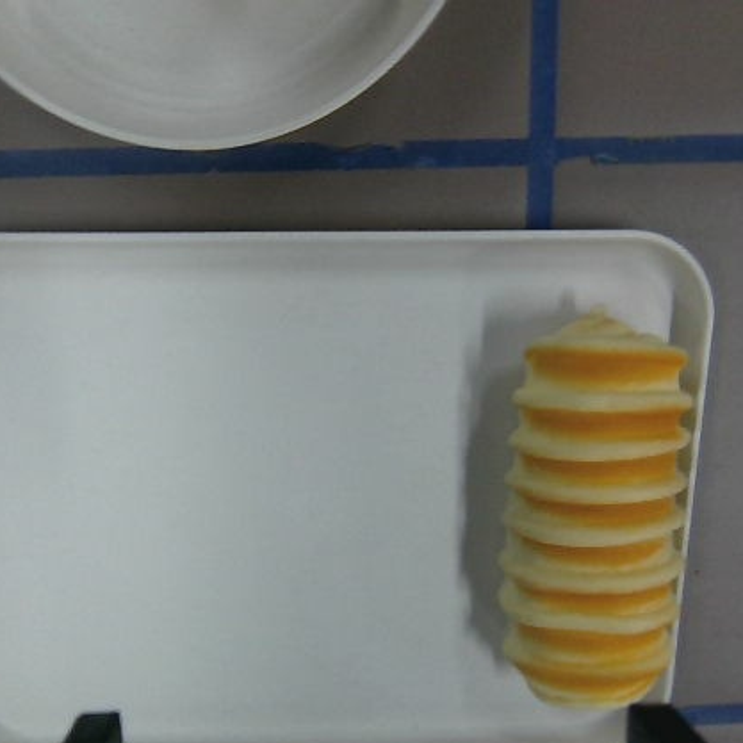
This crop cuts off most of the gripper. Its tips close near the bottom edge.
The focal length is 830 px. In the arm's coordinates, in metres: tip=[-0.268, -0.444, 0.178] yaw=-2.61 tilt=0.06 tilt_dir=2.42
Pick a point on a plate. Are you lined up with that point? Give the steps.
Plate: at (211, 458)
Going straight down, the gripper lands at: (329, 494)
Offset right in the image ≈ -0.048 m
Offset up in the image ≈ 0.015 m
Image right, in the arm's axes = (cos(yaw), sin(yaw)) = (cos(-2.61), sin(-2.61)) = (-0.862, -0.507)
Image up, in the arm's axes = (-sin(yaw), cos(yaw)) = (0.507, -0.862)
Move = offset right × image right + offset up × image up = -0.048 × (-0.862, -0.507) + 0.015 × (0.507, -0.862) = (0.049, 0.011) m
Target = tip + move = (-0.268, -0.444) + (0.049, 0.011) = (-0.219, -0.433) m
Distance to move = √(0.049² + 0.011²) = 0.050 m
Lined up (within 0.02 m)? 0.050 ≥ 0.02, so no
